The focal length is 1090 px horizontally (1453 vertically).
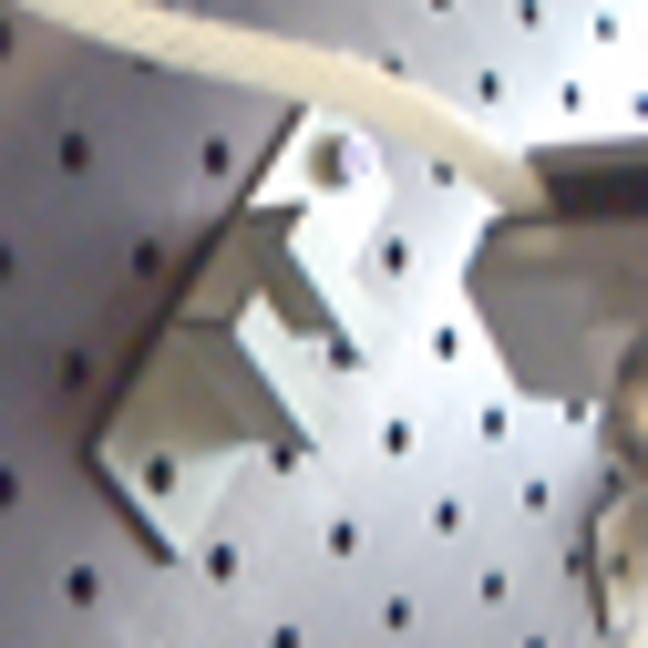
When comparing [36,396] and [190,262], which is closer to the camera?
[36,396]

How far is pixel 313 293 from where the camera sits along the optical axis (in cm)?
22.7

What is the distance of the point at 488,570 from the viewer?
29.9 centimetres

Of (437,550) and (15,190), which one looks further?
(437,550)

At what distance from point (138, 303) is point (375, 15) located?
0.276 ft

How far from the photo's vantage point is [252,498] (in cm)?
24.9

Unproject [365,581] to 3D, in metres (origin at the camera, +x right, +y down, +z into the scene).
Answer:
(0.010, 0.049, 0.269)

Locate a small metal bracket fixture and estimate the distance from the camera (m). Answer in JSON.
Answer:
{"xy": [262, 354], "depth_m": 0.216}

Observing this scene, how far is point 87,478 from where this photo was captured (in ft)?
0.74

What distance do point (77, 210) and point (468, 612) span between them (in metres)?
0.14

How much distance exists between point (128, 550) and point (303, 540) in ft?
0.15

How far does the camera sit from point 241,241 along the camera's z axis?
24.0 centimetres

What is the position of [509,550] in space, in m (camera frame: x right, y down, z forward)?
(0.052, 0.048, 0.299)

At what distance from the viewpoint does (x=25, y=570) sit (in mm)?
216

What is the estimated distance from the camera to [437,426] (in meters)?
0.28

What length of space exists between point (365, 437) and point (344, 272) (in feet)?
0.16

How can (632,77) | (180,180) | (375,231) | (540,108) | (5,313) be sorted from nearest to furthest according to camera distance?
(5,313)
(180,180)
(375,231)
(540,108)
(632,77)

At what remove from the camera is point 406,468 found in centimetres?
27.6
